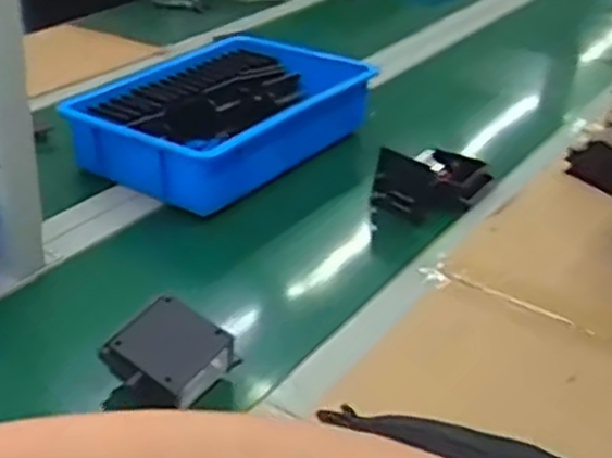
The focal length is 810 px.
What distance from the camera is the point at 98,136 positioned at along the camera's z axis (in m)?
1.044

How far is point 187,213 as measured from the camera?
1046 millimetres

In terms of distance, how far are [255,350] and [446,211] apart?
1.590 ft

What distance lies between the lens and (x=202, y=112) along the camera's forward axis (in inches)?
45.61

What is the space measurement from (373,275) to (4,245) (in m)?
0.499

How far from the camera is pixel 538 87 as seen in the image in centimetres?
182.7

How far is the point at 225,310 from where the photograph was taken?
1.395 metres

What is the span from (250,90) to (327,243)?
293 mm

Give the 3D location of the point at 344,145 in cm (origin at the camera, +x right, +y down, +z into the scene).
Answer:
(5.4, -12.9, 127.2)

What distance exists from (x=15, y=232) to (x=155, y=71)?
450mm

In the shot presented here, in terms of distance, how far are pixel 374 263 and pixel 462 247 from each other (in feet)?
0.558

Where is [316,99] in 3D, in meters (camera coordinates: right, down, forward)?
(0.013, -0.190, 1.193)

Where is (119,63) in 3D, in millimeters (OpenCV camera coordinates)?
(-355, -316, 1491)

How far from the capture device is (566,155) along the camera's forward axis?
1166mm

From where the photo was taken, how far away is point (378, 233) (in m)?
1.095

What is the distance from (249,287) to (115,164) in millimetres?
406

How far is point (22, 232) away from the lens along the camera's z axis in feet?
2.762

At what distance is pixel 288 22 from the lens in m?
2.111
